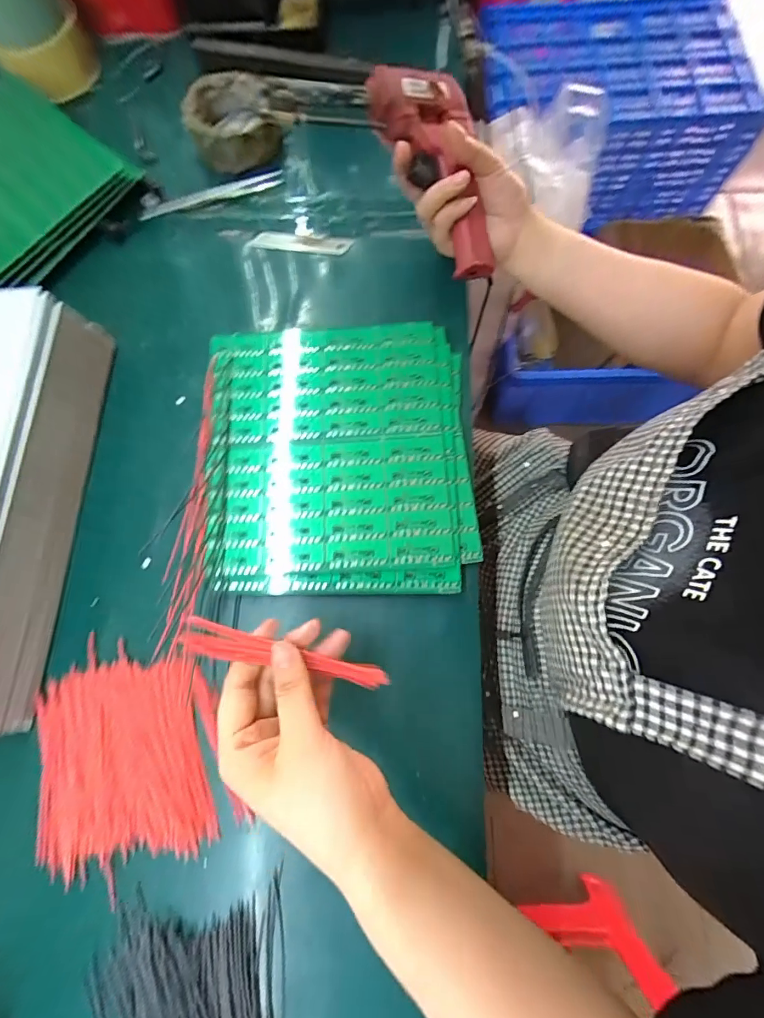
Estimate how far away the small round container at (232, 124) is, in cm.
45.0
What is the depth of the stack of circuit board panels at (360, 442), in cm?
35.7
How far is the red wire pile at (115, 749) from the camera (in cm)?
31.2
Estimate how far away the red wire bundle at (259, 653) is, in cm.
24.6
